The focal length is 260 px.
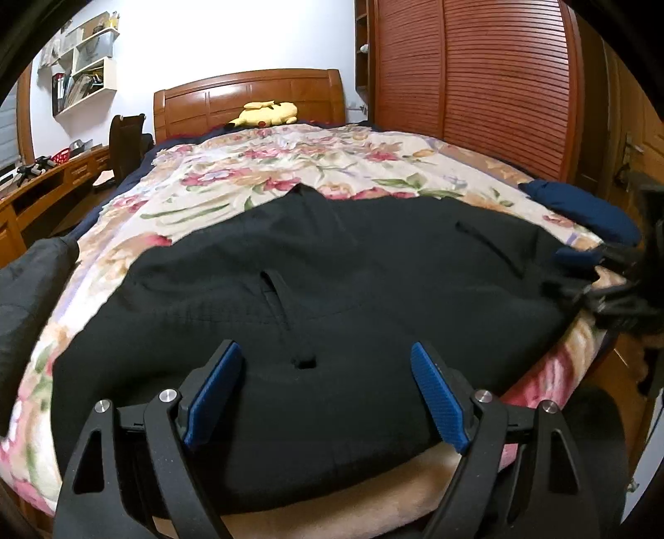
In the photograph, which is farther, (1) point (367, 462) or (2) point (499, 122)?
(2) point (499, 122)

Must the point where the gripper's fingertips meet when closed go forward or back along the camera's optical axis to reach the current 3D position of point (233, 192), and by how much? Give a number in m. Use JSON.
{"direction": "forward", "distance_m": 0.375}

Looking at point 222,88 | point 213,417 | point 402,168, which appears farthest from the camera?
point 222,88

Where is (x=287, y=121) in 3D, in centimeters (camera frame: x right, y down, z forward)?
(-24.0, -102.2, 143.6)

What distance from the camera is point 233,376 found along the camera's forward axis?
0.337ft

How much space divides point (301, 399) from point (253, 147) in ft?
3.805

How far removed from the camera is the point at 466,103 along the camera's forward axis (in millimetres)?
813

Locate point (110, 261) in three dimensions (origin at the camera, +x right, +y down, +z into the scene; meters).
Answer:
(-0.339, -0.027, 0.301)

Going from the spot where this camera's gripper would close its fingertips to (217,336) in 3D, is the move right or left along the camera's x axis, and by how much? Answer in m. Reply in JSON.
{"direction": "left", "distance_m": 0.061}

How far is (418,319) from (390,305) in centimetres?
2.1

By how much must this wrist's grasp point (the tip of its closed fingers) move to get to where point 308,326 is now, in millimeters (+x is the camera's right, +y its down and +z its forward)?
(-9, -6, 20)

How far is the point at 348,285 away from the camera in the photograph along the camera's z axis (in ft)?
0.595

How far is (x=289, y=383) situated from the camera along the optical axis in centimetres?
11.6

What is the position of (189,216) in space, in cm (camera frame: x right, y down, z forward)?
(-24.3, -11.3, 41.0)

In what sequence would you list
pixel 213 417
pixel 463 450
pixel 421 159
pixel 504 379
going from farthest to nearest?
1. pixel 421 159
2. pixel 504 379
3. pixel 213 417
4. pixel 463 450

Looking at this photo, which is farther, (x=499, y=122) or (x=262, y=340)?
(x=499, y=122)

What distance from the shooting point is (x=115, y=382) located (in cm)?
10.0

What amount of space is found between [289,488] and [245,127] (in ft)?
5.679

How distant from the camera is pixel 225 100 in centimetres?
137.5

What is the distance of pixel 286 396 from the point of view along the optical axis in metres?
0.108

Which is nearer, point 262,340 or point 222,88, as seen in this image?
point 262,340

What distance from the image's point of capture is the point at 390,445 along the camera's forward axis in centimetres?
8.9

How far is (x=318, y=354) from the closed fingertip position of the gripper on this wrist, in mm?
7

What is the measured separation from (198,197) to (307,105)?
60.33 inches

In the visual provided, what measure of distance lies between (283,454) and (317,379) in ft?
0.139

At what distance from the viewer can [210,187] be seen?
21.30 inches

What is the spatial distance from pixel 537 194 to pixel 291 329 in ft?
2.369
